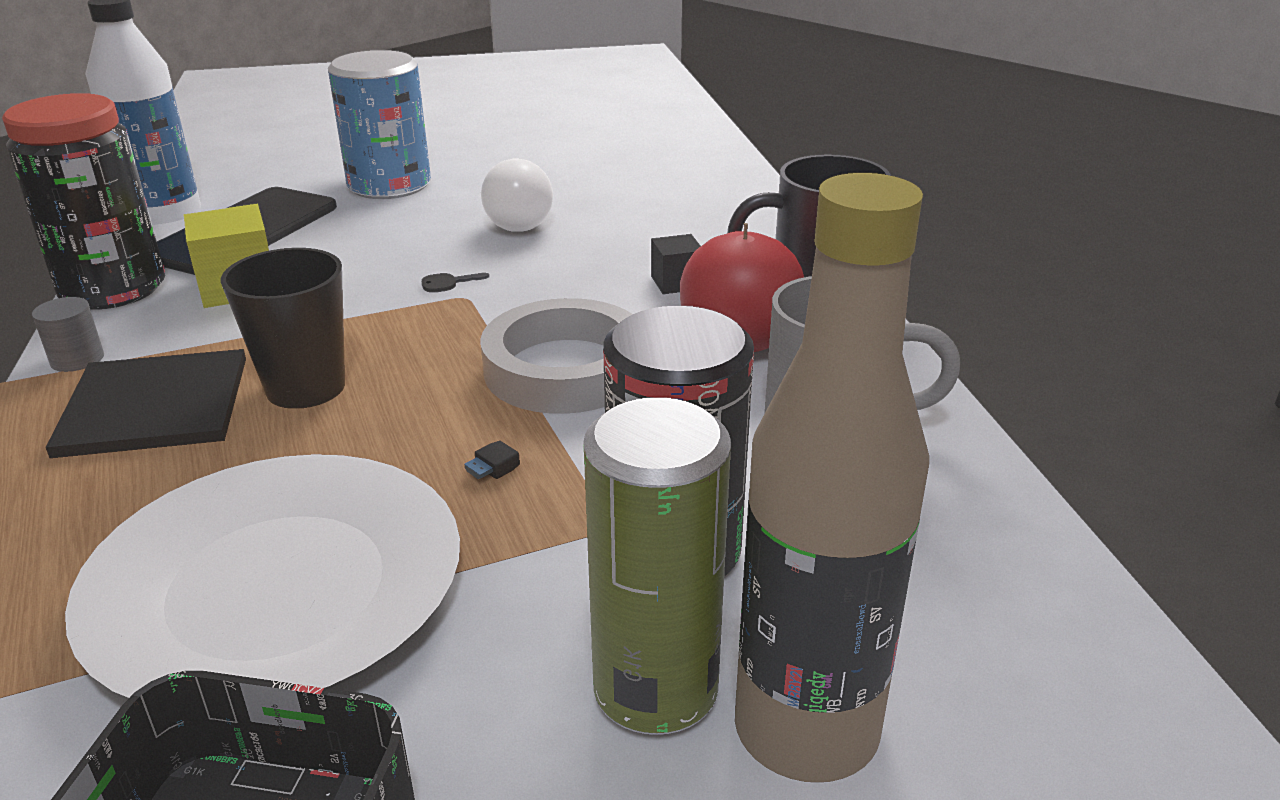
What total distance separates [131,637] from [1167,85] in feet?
12.028

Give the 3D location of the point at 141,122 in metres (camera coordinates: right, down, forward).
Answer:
(-0.392, -0.218, 0.831)

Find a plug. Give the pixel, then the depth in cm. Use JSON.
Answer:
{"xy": [493, 461], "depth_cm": 57.3}

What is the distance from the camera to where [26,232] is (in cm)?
250.0

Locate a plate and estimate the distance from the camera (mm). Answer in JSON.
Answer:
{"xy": [265, 575], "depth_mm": 506}

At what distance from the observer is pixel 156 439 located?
600 mm

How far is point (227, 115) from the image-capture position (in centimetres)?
111.8

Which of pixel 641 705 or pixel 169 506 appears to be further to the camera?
pixel 169 506

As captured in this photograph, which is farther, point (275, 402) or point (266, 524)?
point (275, 402)

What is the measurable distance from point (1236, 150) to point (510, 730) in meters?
3.146

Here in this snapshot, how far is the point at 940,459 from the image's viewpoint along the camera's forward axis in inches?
23.28

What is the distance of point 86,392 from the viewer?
639 mm

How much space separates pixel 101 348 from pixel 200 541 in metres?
0.234

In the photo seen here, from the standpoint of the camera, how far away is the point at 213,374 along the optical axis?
656 millimetres

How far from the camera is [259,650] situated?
0.465m

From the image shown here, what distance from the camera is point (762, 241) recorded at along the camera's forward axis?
0.662 metres

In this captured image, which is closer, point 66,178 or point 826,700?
point 826,700

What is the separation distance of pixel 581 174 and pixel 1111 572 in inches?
23.97

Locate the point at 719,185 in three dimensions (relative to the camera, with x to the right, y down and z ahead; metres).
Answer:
(0.071, -0.191, 0.943)
